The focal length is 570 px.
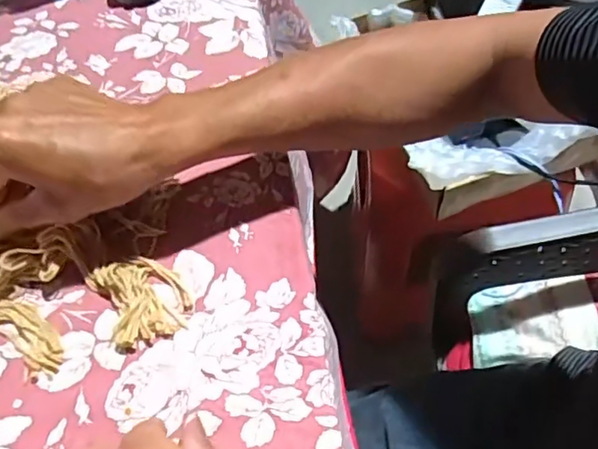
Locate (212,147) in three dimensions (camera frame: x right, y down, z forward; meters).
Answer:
(-0.053, -0.048, 0.366)

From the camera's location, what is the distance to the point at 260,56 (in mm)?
520

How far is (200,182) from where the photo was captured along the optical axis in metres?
0.455

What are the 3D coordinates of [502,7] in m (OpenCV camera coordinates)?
(0.290, -0.308, 0.780)

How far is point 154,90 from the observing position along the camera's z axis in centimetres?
51.2

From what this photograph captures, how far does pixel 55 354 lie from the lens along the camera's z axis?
40.4 centimetres

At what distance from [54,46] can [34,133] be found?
244 millimetres

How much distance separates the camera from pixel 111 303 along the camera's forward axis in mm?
419

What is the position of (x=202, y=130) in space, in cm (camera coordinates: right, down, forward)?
(-5.9, -5.9, 36.4)

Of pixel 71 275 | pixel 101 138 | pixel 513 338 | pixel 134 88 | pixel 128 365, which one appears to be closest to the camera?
pixel 101 138

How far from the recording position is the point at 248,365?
1.257 feet

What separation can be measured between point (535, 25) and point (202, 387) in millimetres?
318

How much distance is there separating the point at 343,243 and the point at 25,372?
982 mm

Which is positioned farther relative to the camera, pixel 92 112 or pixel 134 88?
pixel 134 88

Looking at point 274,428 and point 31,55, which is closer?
point 274,428

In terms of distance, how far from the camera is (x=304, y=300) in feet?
1.306

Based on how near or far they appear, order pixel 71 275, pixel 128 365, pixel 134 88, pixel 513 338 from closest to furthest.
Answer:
pixel 128 365, pixel 71 275, pixel 134 88, pixel 513 338

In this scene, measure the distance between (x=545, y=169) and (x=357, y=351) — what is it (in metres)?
0.498

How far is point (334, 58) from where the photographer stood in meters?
0.384

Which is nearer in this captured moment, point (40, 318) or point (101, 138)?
point (101, 138)

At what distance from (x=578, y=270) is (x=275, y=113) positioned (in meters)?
0.393

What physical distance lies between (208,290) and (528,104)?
259mm

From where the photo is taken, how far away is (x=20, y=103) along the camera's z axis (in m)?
0.364
